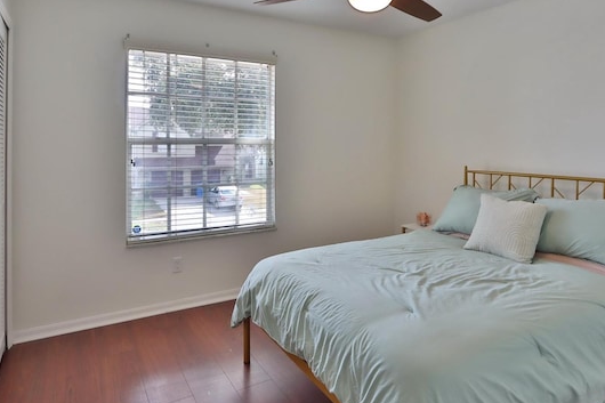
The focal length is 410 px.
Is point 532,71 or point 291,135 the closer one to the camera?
point 532,71

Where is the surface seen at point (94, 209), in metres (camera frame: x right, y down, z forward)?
(-1.50, 0.06, 3.03)

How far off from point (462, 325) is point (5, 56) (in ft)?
9.56

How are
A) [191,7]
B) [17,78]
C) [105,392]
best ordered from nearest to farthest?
[105,392] → [17,78] → [191,7]

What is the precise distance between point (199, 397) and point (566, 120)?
9.70ft

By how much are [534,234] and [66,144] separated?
10.2 ft

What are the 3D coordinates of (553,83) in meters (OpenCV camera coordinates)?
(1.81, -0.85, 2.92)

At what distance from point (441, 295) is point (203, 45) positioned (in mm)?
2606

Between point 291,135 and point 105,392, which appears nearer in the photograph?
point 105,392

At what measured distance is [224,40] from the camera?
336 centimetres

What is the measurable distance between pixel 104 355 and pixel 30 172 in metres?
1.30

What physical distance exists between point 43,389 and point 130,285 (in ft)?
3.33

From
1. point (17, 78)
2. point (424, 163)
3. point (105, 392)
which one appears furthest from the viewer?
point (424, 163)

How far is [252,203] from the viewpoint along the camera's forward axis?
3.62 meters

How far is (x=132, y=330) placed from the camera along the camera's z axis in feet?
9.83

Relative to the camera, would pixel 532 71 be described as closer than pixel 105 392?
No

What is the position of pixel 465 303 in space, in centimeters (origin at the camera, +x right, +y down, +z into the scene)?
(67, 42, 170)

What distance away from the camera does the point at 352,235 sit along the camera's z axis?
418cm

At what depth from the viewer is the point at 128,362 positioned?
255 centimetres

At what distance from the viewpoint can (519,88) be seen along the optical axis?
3.14 m

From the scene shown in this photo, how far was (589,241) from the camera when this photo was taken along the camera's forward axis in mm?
2237

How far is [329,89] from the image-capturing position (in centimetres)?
390

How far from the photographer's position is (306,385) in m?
2.27
